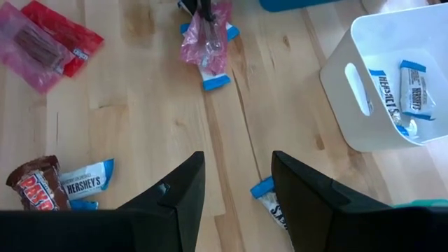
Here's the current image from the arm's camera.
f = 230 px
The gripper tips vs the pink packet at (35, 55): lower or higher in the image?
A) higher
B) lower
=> B
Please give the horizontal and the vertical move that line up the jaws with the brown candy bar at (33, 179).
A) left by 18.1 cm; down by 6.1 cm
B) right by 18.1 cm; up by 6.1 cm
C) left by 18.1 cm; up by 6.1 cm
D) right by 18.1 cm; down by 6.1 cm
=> A
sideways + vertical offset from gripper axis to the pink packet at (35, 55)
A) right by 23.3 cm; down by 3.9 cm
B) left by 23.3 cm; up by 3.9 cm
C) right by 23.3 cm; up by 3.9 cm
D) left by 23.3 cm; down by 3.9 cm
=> B
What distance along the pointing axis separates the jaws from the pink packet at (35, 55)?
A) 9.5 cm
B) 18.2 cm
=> B
